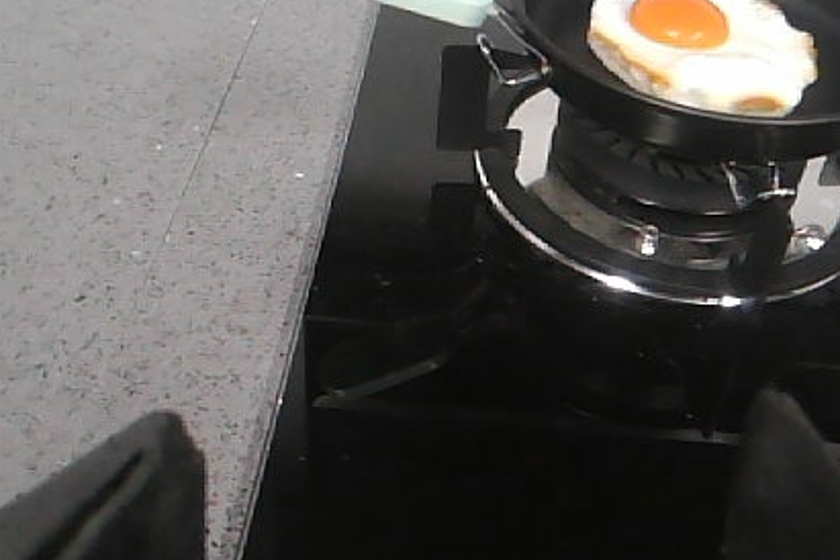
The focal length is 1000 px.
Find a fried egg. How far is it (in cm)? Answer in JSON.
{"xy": [693, 45], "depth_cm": 39.5}
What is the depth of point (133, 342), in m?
0.353
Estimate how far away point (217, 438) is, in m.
0.325
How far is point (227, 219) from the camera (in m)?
0.407
